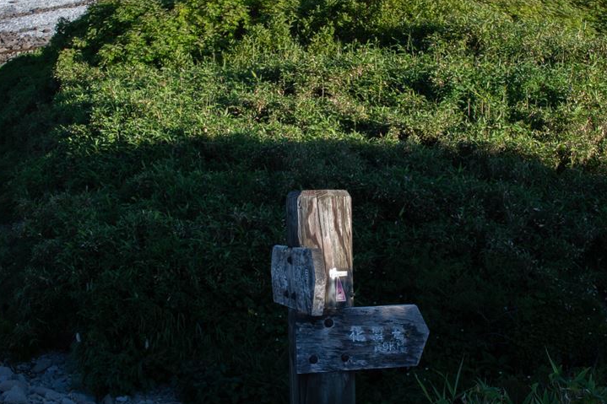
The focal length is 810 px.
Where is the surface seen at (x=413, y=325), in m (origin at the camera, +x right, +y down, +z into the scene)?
(0.48, 0.54, 3.57)

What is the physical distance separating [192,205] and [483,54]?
218 inches

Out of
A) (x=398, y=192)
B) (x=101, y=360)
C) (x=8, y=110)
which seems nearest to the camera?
(x=101, y=360)

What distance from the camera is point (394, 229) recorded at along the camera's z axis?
6607 mm

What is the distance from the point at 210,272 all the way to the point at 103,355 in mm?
980

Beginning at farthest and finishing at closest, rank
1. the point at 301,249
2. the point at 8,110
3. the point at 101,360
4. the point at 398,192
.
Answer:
the point at 8,110 → the point at 398,192 → the point at 101,360 → the point at 301,249

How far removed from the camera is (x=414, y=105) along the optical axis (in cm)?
926

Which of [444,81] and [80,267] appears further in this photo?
[444,81]

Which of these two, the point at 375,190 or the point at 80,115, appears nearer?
the point at 375,190

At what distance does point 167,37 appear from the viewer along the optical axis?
40.4ft

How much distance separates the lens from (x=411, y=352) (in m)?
3.58

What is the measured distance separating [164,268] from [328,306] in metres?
2.86

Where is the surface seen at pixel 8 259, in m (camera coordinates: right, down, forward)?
(-2.73, 0.53, 7.62)

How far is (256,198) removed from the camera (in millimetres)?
7113

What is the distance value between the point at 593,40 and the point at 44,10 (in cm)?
2944

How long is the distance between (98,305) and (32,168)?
370 cm

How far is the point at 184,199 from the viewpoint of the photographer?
724 centimetres

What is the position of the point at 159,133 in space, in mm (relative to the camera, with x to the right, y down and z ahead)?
(-1490, -707, 8446)

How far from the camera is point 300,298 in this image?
3.51 meters

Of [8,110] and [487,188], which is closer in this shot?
[487,188]

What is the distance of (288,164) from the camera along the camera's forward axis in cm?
753

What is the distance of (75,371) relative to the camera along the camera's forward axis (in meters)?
5.95

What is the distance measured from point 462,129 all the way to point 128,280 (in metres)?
4.05
